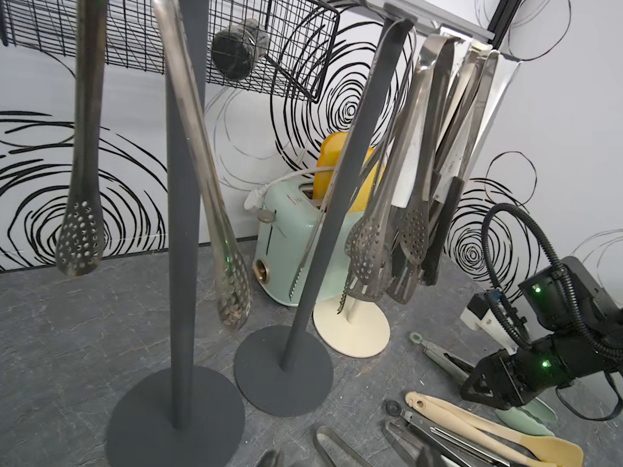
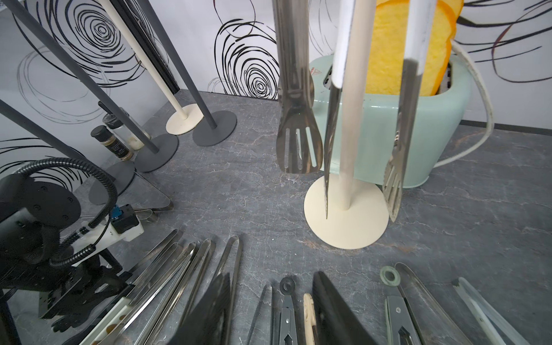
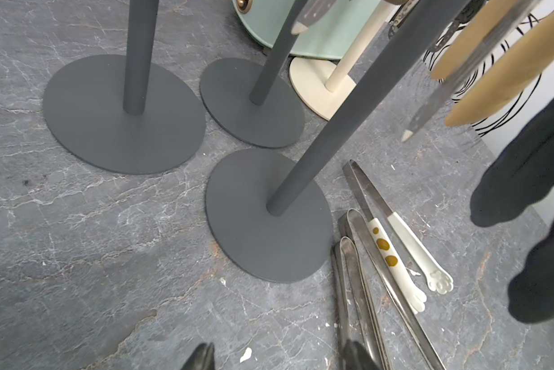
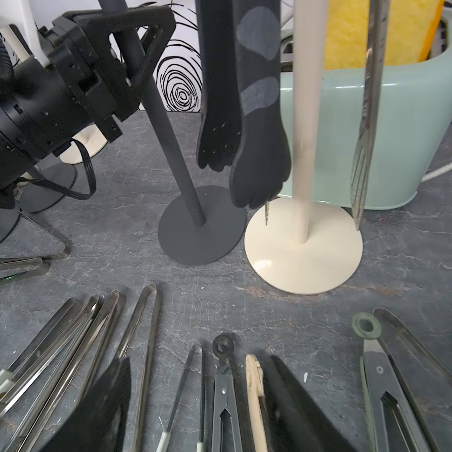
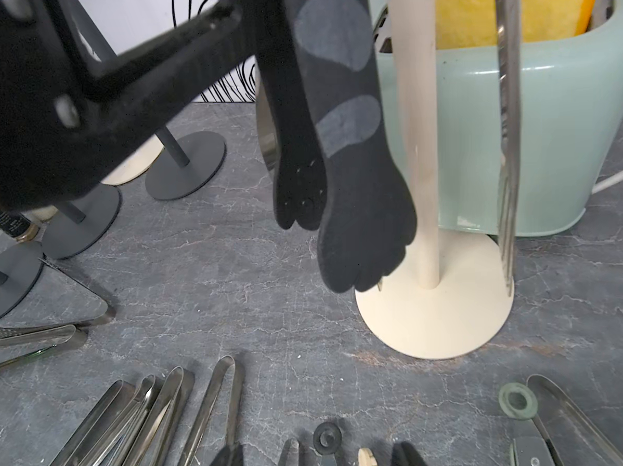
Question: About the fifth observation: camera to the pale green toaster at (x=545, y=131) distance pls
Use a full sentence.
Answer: The distance between the lens and the pale green toaster at (x=545, y=131) is 23.0 cm.

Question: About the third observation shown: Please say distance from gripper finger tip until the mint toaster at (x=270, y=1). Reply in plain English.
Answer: Straight-line range from the fingertips to the mint toaster at (x=270, y=1): 39.7 cm.

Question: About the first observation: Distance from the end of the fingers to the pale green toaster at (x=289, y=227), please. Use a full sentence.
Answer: The pale green toaster at (x=289, y=227) is located 40.0 cm from the end effector's fingertips.

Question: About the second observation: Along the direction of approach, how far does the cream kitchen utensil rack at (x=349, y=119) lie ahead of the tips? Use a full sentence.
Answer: The approach-axis offset between the TCP and the cream kitchen utensil rack at (x=349, y=119) is 13.2 cm.

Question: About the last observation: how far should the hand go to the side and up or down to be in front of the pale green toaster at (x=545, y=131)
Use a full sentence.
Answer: The in-plane displacement between the gripper axis and the pale green toaster at (x=545, y=131) amounts to 14.9 cm to the right and 5.7 cm up.

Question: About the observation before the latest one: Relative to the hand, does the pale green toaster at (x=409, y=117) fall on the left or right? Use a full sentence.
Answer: Horizontally, the pale green toaster at (x=409, y=117) is offset from the gripper to the right.

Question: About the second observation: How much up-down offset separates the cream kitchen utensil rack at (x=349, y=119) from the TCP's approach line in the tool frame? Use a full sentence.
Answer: The gripper's vertical error to the cream kitchen utensil rack at (x=349, y=119), expressed in its own frame, is 4.5 cm up.

